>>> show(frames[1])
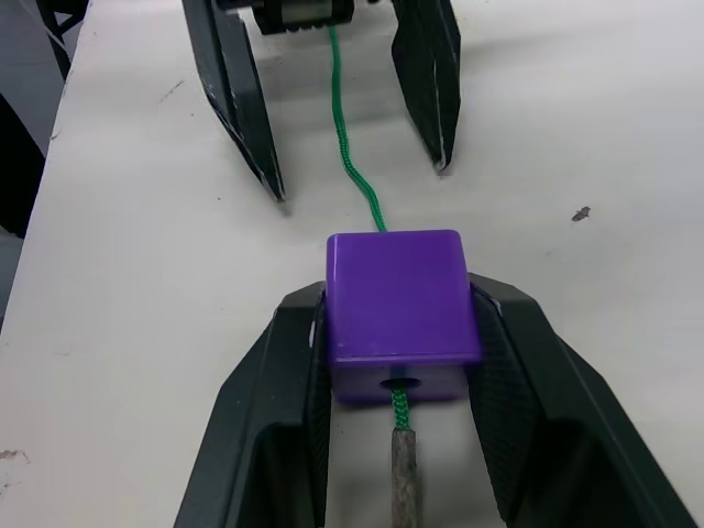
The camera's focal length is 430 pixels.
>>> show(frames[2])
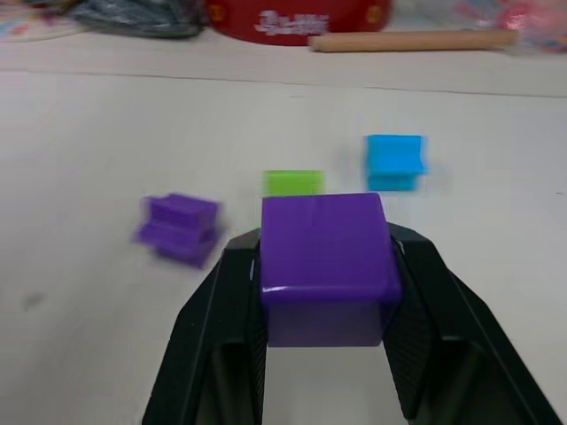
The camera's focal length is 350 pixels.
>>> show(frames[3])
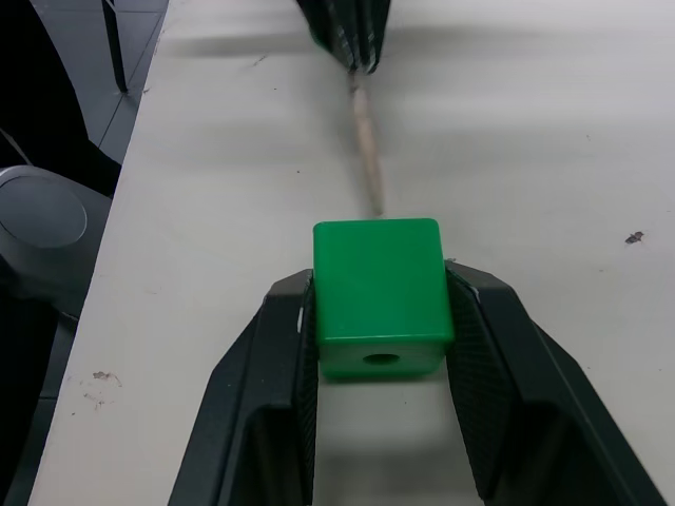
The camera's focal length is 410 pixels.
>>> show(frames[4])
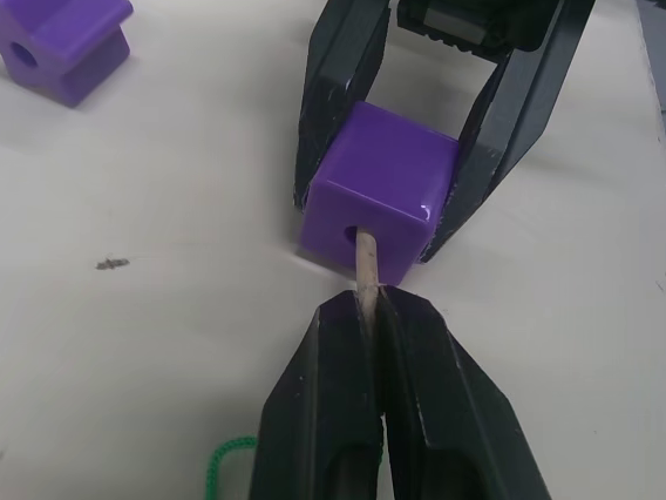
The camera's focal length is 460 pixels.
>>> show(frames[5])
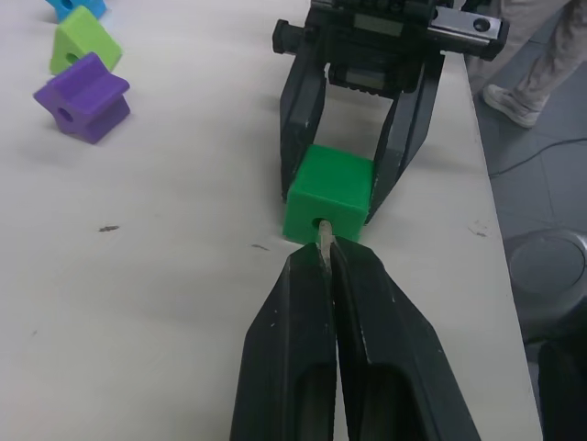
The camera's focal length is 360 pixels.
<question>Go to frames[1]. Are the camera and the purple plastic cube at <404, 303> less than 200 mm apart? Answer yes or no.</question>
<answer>yes</answer>
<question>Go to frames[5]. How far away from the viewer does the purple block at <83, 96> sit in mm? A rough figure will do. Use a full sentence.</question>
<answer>In camera coordinates, the purple block at <83, 96> has a depth of 164 mm.</answer>
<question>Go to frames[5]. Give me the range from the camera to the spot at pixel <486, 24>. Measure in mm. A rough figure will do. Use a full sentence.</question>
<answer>The scene depth at the spot at pixel <486, 24> is 137 mm.</answer>
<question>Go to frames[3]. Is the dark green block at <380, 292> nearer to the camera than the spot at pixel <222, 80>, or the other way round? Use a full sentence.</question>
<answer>When the spot at pixel <222, 80> and the dark green block at <380, 292> are compared by distance to the camera, the closer is the dark green block at <380, 292>.</answer>
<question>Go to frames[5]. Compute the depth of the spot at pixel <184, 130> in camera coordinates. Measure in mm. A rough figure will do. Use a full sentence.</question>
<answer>Seen from the camera, the spot at pixel <184, 130> lies at a depth of 186 mm.</answer>
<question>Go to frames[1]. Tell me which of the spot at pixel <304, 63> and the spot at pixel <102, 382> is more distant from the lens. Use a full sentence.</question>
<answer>Of the spot at pixel <304, 63> and the spot at pixel <102, 382>, the one farther from the camera is the spot at pixel <304, 63>.</answer>
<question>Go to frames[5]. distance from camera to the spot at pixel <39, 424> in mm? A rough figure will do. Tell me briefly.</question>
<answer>The depth of the spot at pixel <39, 424> is 103 mm.</answer>
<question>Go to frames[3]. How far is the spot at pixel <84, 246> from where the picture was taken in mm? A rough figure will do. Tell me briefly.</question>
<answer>The spot at pixel <84, 246> sits 294 mm from the camera.</answer>
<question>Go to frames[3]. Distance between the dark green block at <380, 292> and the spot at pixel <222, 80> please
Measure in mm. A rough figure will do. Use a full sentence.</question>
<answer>The straight-line distance between the dark green block at <380, 292> and the spot at pixel <222, 80> is 130 mm.</answer>
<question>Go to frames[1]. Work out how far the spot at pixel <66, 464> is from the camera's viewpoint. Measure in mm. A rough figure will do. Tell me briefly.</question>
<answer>The depth of the spot at pixel <66, 464> is 96 mm.</answer>
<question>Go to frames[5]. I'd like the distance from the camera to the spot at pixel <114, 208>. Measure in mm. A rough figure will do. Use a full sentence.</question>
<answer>Measured from the camera, the spot at pixel <114, 208> is 152 mm away.</answer>
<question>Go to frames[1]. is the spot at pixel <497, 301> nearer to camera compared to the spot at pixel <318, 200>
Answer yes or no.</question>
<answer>yes</answer>
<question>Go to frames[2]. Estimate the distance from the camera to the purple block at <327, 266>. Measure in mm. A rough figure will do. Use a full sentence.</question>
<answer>Along the camera's viewing axis, the purple block at <327, 266> is 71 mm out.</answer>
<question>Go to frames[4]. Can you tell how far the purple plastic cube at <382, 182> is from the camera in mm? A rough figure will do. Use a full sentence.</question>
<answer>The scene depth at the purple plastic cube at <382, 182> is 105 mm.</answer>
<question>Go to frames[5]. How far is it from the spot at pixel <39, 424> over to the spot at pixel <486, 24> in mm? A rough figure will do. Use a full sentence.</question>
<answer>The straight-line distance between the spot at pixel <39, 424> and the spot at pixel <486, 24> is 201 mm.</answer>
